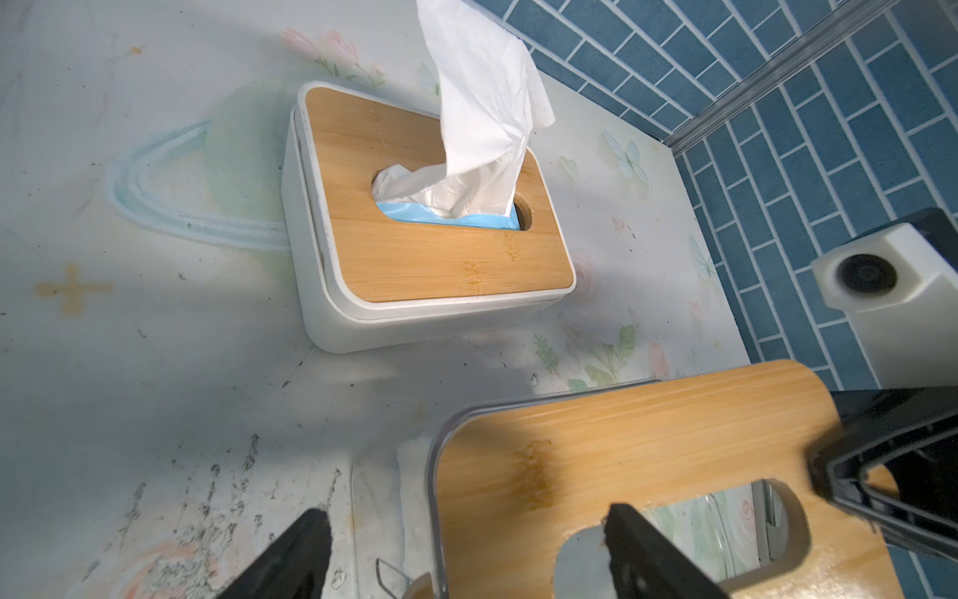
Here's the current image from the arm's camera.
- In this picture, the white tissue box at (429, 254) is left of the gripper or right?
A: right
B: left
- B
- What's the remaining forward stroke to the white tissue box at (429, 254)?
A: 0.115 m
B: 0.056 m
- A
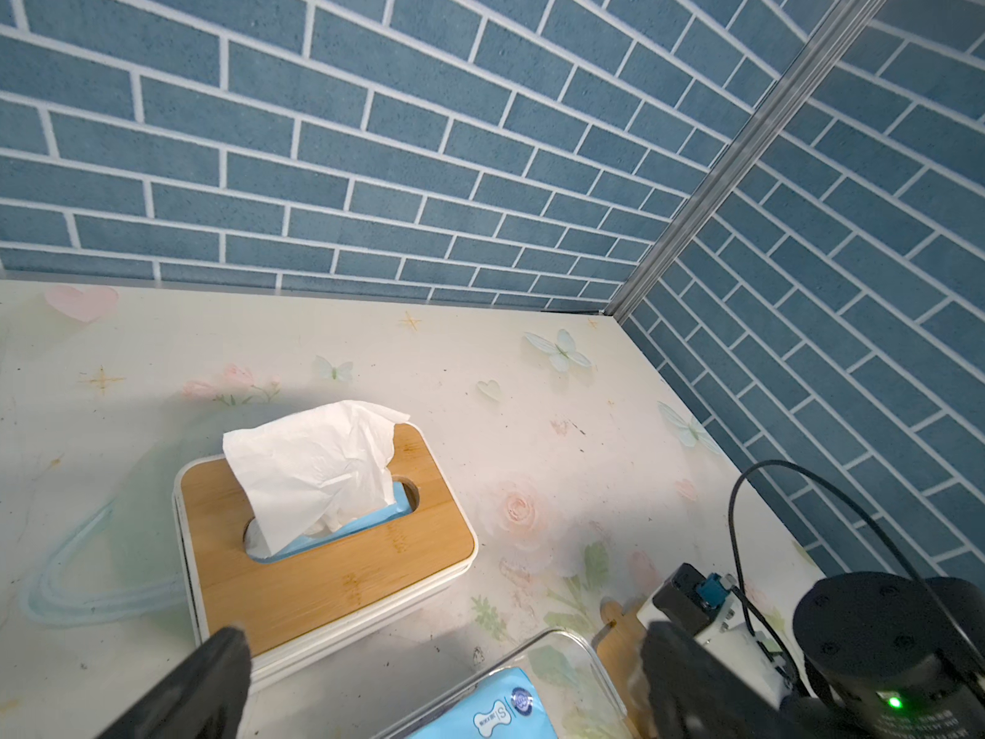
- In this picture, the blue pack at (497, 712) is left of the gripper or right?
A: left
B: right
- B
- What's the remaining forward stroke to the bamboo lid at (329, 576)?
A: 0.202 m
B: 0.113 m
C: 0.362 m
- B
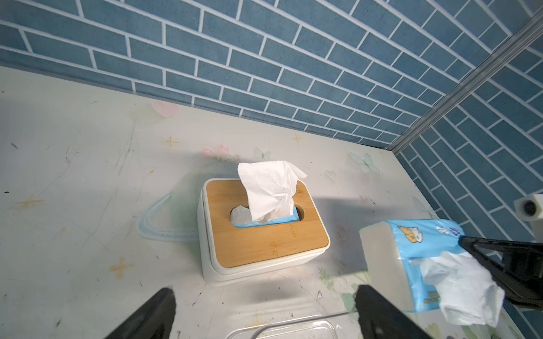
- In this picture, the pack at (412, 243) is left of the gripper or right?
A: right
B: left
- A
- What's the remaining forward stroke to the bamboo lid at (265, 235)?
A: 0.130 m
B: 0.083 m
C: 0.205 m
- A
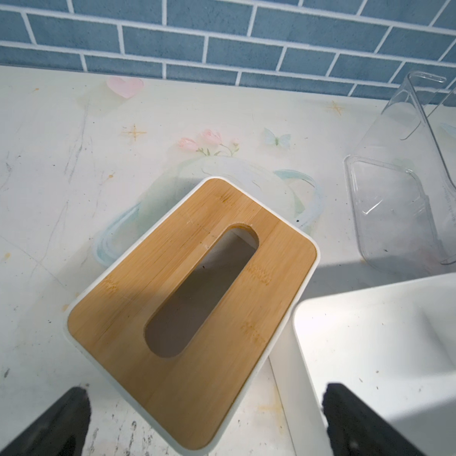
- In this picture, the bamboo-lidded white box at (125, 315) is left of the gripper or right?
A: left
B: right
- A
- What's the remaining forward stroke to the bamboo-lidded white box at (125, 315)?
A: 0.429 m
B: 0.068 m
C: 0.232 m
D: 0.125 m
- B
